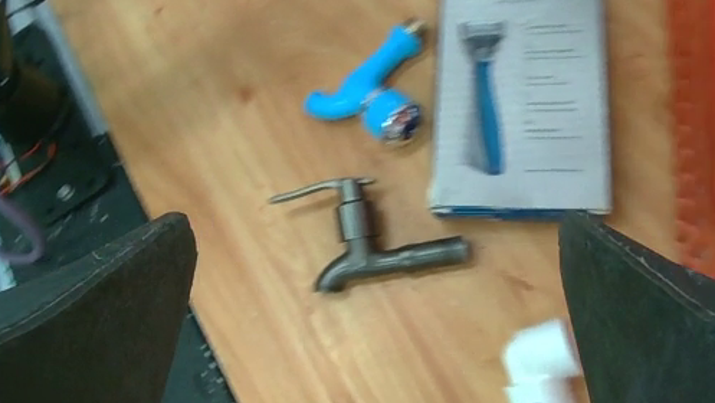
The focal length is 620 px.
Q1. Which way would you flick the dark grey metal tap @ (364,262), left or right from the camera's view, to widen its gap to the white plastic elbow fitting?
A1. Left.

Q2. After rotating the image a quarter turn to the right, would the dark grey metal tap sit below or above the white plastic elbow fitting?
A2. Above.

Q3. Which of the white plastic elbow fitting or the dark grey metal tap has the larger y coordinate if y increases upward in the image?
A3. The dark grey metal tap.

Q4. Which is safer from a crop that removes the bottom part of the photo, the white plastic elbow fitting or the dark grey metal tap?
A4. The dark grey metal tap.

